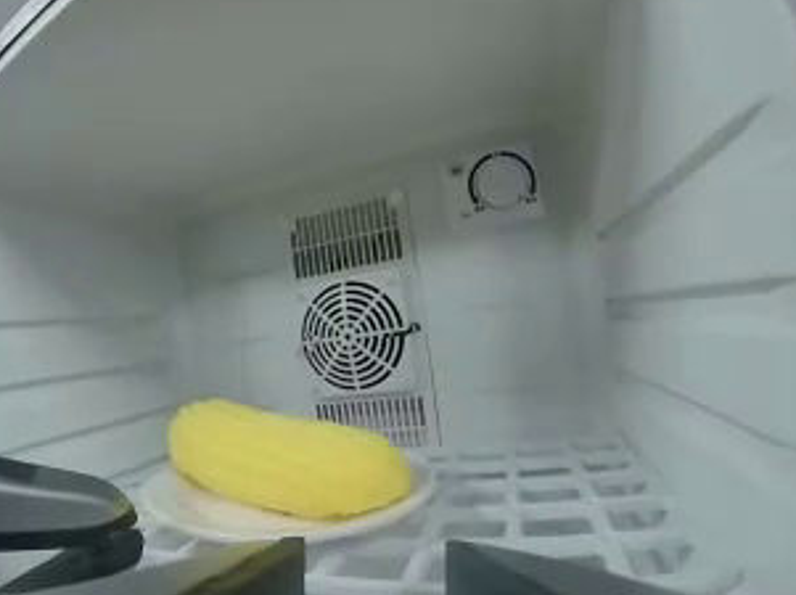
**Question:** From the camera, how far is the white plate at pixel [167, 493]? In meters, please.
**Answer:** 0.185 m or so.

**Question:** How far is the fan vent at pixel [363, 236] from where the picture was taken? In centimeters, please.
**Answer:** Depth: 28.3 cm.

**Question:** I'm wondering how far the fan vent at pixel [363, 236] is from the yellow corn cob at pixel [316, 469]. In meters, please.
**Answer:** Approximately 0.181 m.

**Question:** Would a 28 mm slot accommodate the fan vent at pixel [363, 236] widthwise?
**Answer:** no

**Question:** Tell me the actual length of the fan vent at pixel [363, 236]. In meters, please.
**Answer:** Around 0.083 m long.

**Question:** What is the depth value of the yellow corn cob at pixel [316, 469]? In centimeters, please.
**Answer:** It's 15.6 cm away.

